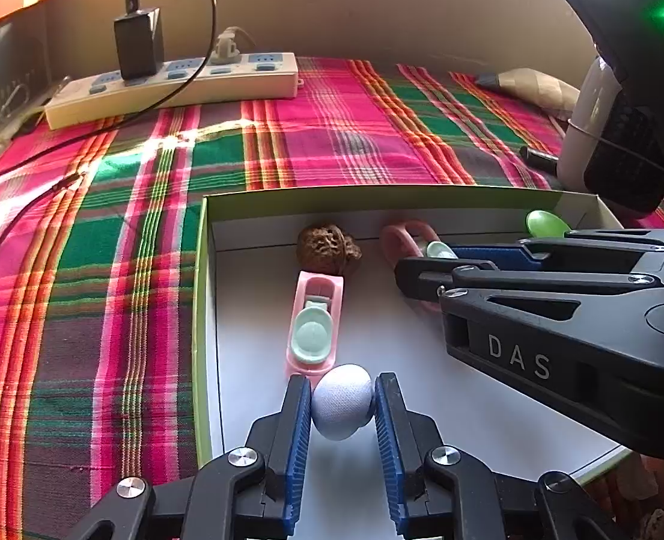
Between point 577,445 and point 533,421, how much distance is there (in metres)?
0.027

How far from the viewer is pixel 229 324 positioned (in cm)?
15.1

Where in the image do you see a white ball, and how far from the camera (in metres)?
(342, 409), 0.107 metres

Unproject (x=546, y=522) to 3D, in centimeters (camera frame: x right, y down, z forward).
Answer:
(4.2, 4.9, 5.1)

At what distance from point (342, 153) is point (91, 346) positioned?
19.6cm

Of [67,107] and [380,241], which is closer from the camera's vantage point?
[380,241]

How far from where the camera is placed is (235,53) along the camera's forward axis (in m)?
0.311

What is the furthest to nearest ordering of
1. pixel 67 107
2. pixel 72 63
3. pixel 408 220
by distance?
1. pixel 72 63
2. pixel 67 107
3. pixel 408 220

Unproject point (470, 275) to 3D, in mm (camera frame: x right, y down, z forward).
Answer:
(44, 1, 111)

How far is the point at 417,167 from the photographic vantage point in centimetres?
25.0

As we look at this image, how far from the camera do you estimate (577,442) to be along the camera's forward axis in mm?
125

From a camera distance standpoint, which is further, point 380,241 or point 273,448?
point 380,241

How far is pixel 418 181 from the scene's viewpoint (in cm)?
24.0

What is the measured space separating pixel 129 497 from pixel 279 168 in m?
0.205

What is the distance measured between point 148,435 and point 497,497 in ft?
0.391

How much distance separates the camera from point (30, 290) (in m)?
0.151

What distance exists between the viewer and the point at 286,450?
0.080 m

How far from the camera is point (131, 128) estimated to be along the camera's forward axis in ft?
0.869
